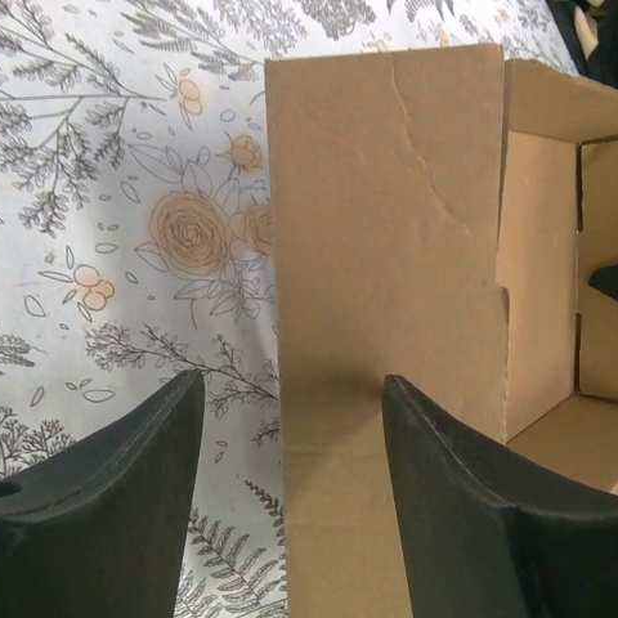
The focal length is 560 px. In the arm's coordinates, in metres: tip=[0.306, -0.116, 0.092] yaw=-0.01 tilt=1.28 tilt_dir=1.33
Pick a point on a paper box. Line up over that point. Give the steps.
Paper box: at (477, 173)
Where the gripper would land: (287, 387)
Offset right in the picture ≈ 0.024 m
Offset up in the picture ≈ 0.052 m
Picture right, in the arm's axes = (cos(yaw), sin(yaw)) = (cos(-0.01), sin(-0.01)) = (1.000, -0.010)
Picture up, in the arm's axes = (-sin(yaw), cos(yaw)) = (0.010, 1.000)
Move = offset right * picture right + offset up * picture up = 0.024 * (1.000, -0.010) + 0.052 * (0.010, 1.000) = (0.025, 0.052) m
New position = tip + move = (0.306, -0.116) + (0.025, 0.052) = (0.331, -0.064) m
Distance to move = sqrt(0.025^2 + 0.052^2) = 0.058 m
Lined up before moving (within 0.02 m)? 0.058 >= 0.02, so no
